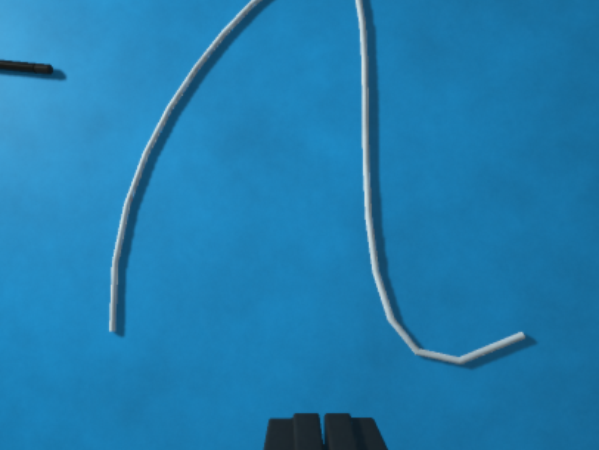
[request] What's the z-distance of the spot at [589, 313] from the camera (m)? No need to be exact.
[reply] ~0.33 m
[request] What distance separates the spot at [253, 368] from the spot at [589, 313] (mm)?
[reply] ~208 mm
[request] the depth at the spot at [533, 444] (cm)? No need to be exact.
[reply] ~32 cm
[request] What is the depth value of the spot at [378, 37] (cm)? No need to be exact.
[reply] ~36 cm
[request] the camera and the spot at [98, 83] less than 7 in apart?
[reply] no
